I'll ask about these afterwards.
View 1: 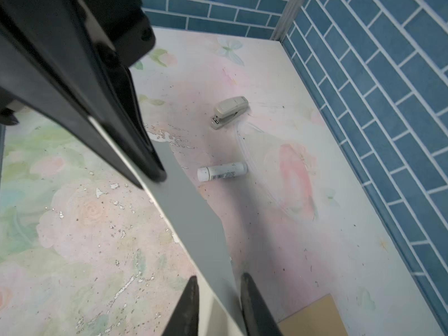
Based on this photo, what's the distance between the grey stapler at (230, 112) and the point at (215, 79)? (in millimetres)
139
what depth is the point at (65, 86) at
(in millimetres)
63
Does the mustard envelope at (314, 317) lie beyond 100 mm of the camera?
yes
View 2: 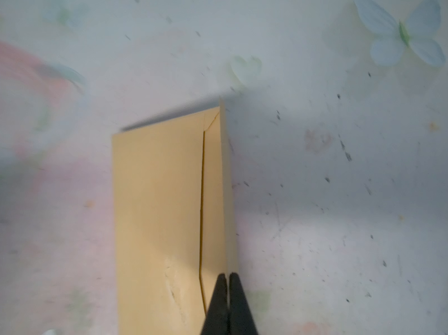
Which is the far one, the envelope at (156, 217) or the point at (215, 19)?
point at (215, 19)
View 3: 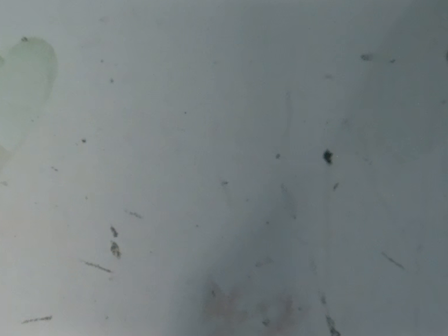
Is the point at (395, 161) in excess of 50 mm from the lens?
yes
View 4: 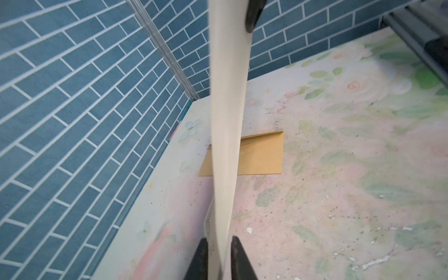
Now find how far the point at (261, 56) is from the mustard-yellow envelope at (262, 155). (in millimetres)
449
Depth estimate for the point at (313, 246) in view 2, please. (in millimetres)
177
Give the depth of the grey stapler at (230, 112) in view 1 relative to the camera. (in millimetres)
412
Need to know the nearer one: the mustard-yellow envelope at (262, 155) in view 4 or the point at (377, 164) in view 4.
point at (377, 164) in view 4
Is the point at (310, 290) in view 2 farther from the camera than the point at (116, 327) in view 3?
yes
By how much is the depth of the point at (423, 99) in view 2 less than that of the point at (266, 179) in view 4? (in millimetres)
117
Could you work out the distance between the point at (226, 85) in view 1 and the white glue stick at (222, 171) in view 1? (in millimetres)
252
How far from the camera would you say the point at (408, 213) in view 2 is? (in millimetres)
187
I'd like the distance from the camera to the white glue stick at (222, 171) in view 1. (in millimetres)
362
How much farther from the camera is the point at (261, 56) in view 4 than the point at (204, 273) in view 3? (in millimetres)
506
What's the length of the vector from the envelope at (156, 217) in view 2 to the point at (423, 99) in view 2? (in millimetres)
301
